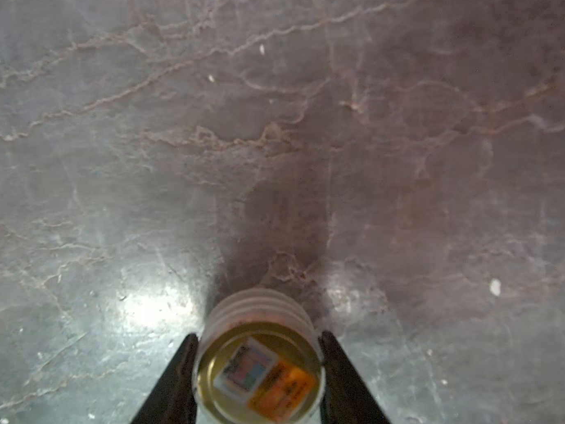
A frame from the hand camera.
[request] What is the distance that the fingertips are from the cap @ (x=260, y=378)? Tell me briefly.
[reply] 1.7 cm.
